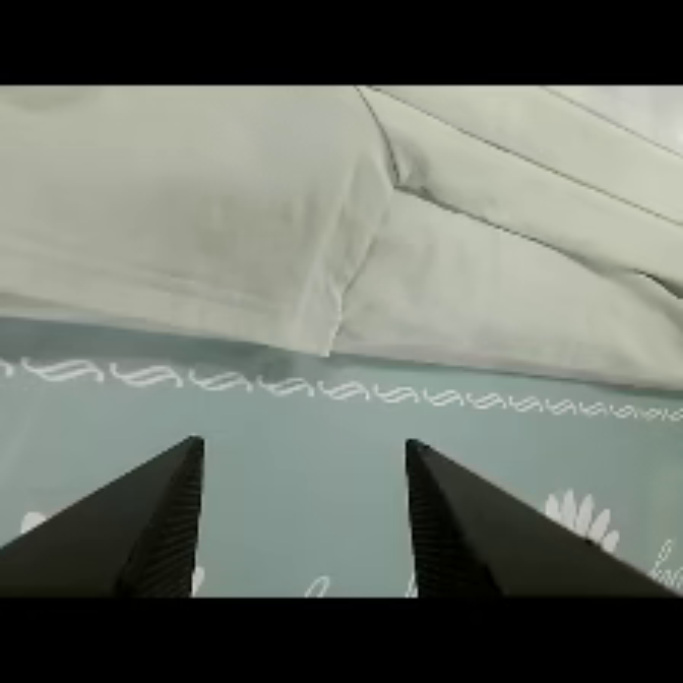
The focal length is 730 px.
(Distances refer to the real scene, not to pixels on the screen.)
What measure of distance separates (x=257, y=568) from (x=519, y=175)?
10.80 inches

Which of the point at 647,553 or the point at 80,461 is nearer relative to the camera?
the point at 80,461

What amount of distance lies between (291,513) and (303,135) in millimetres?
179

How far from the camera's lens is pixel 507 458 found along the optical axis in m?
0.426

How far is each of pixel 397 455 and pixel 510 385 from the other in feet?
0.309

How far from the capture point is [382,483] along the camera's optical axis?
14.65 inches

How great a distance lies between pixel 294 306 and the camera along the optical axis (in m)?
0.345

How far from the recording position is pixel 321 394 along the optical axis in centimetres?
35.2

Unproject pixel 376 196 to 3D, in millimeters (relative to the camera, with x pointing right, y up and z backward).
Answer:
(30, 80, -375)

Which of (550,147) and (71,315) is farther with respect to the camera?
(550,147)

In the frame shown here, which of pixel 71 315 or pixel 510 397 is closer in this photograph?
pixel 71 315

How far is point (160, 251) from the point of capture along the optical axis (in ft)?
1.009

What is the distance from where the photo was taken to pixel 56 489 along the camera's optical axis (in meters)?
0.280

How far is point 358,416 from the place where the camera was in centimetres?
36.4

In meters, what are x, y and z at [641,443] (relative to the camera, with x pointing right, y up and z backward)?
(0.223, -0.062, -0.505)

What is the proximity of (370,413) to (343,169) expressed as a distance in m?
0.123

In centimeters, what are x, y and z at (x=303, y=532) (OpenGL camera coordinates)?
(-0.7, -8.4, -34.4)

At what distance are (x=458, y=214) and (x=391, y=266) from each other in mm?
59

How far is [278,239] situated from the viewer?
34.1cm

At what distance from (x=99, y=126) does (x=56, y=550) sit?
0.251 meters

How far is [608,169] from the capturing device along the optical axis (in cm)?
48.9
